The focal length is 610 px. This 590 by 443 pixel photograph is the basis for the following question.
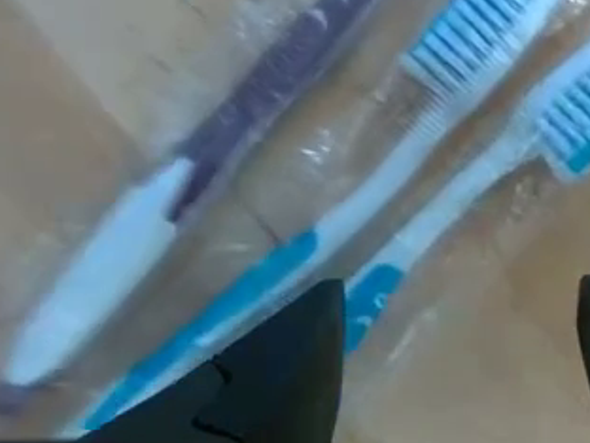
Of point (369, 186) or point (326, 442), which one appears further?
point (369, 186)

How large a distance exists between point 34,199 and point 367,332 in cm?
7.7

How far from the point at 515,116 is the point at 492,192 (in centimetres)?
1.6

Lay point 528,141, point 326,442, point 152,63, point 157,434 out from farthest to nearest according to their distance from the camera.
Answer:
point 152,63 > point 528,141 > point 326,442 > point 157,434

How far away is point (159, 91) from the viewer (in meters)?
0.135

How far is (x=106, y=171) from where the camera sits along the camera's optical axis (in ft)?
0.459

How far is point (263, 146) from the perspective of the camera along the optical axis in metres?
0.132

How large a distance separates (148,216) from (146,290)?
0.052 ft

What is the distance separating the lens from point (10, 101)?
144 mm

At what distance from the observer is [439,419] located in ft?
0.431

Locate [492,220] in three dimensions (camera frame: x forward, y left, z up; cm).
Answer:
(12.4, -4.1, 0.0)

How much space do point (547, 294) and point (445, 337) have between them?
2.4 centimetres

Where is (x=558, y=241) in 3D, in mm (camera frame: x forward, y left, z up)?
(120, -55, -4)

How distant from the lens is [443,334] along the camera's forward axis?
0.129 metres

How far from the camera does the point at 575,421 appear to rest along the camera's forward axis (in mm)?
123

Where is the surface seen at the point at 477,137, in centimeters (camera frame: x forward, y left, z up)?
(12.1, -3.7, 1.7)

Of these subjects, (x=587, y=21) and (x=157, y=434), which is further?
(x=587, y=21)

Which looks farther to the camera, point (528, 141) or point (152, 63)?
point (152, 63)

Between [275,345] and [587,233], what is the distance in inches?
2.93

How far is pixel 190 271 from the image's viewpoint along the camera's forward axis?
0.451 ft

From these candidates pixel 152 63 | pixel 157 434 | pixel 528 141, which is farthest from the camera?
pixel 152 63

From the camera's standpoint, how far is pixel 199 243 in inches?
5.39
